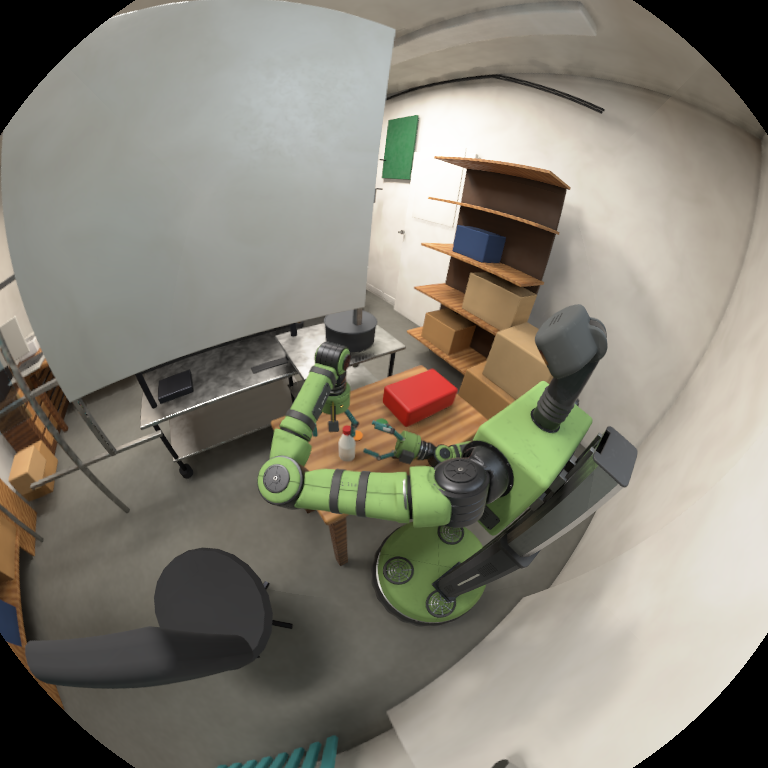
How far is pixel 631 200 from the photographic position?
3.367 feet

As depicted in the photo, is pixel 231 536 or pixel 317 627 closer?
pixel 317 627

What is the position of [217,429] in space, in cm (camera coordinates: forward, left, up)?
(153.7, 107.2, -29.3)

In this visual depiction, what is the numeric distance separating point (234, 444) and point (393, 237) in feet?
9.730

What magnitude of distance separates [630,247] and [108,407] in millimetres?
4514

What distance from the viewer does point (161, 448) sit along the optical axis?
1535 millimetres

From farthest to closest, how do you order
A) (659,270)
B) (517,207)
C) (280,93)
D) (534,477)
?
(517,207), (659,270), (280,93), (534,477)

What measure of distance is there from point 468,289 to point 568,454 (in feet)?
5.736

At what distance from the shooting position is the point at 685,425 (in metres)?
0.843

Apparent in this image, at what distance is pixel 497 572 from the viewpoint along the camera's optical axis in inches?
23.62

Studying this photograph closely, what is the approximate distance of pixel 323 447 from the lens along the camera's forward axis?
0.896m

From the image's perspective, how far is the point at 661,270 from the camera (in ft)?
3.466

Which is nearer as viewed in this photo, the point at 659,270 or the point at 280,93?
the point at 280,93

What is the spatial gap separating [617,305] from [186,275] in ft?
8.173

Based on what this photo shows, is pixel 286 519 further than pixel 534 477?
Yes

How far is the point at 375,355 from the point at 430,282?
1837mm

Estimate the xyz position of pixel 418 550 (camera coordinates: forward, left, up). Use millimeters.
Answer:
(1102, -158, -765)

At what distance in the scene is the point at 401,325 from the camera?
324.0 cm

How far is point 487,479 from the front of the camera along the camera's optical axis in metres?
0.392

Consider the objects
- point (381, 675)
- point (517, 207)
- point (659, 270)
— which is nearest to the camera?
point (381, 675)

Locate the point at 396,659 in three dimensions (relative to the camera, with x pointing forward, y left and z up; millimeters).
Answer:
(830, -59, -1292)

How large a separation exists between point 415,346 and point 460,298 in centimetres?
82.5

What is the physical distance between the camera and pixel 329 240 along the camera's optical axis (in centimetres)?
99.4
